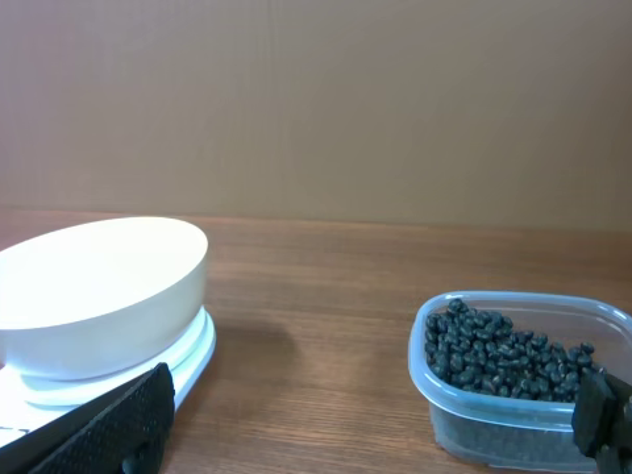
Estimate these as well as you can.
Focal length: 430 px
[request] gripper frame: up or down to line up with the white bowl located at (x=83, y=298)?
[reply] Down
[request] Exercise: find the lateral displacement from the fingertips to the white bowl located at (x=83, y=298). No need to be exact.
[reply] Left 10 inches
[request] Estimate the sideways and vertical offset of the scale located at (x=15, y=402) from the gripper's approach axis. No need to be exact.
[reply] Left 10 inches / down 6 inches
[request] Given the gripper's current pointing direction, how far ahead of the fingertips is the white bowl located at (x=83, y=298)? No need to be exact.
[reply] Approximately 10 inches
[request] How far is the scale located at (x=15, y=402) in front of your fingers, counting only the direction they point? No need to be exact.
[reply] Approximately 6 inches
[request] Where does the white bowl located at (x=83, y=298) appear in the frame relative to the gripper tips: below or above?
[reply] Above
